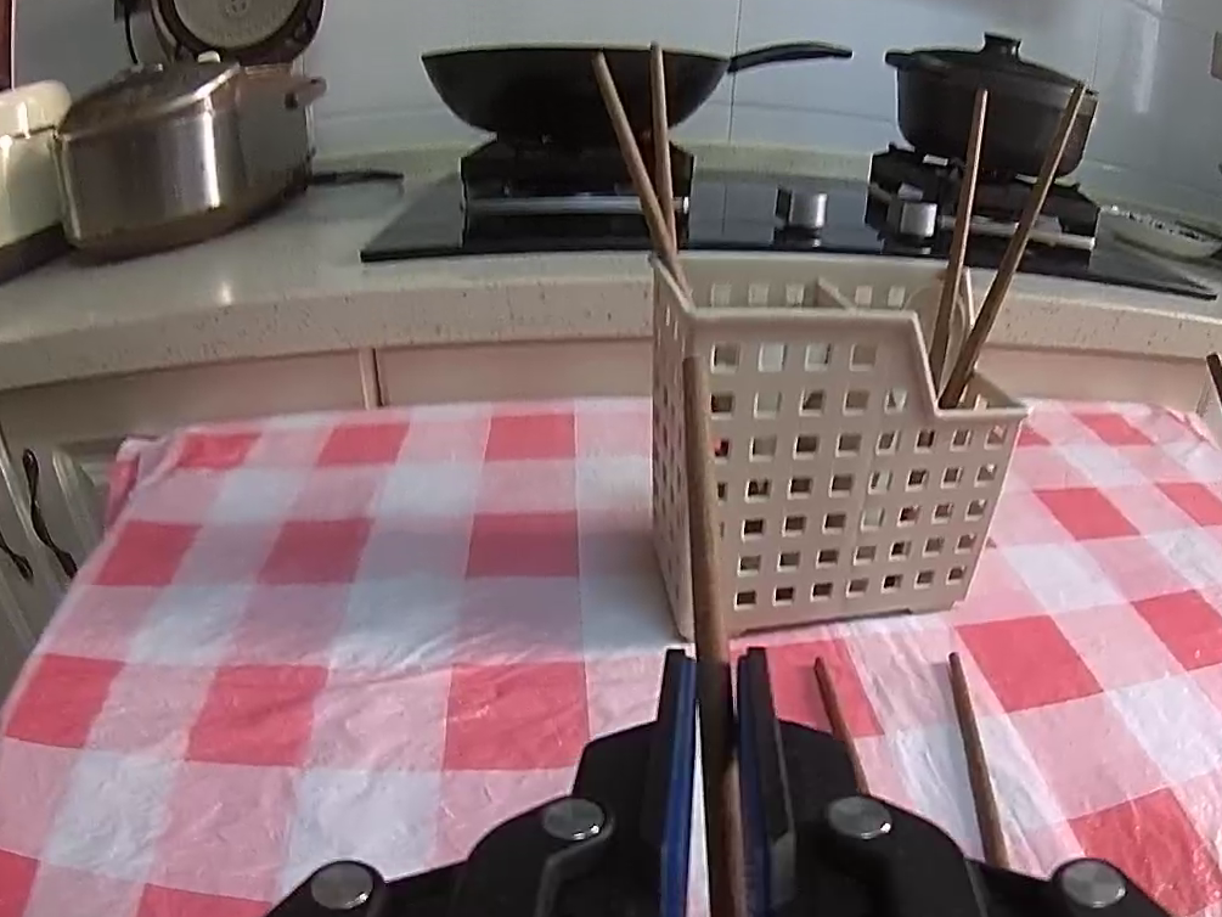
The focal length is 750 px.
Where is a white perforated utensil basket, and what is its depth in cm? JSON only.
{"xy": [857, 494], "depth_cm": 29.8}
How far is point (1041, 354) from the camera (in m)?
0.563
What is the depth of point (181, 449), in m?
0.427
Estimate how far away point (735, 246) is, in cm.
56.6
